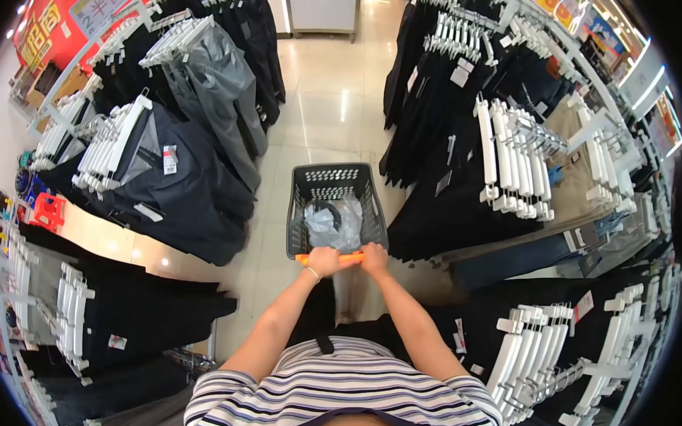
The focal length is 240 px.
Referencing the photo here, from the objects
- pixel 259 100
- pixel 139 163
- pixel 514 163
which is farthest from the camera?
pixel 259 100

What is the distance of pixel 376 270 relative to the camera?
588mm

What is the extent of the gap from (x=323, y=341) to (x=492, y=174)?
0.536 meters

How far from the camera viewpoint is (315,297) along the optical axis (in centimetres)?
95.7

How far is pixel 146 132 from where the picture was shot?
487 millimetres

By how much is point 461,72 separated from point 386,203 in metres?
1.063

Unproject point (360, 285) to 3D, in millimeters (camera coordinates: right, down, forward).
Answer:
(129, 468, 1495)

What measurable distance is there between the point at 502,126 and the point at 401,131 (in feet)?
2.532

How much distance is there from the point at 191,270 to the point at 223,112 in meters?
1.139

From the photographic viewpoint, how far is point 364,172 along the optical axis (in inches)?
45.64

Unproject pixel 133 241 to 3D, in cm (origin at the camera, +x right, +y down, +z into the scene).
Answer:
(-181.5, 26.1, 149.5)

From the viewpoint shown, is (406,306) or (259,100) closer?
(406,306)

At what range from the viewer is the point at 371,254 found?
2.063 feet

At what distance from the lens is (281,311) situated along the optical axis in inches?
16.98

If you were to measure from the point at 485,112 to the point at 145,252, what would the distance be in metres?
2.290

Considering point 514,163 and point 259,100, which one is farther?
point 259,100

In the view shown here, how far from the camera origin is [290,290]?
19.32 inches

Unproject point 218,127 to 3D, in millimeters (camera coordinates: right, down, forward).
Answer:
(-596, -419, 1002)

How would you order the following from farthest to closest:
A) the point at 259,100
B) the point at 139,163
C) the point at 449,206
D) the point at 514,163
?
the point at 259,100 > the point at 449,206 > the point at 139,163 > the point at 514,163

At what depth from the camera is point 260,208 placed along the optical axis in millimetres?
1600

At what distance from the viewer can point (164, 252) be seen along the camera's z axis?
1.542m

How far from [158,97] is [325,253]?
92.1 cm
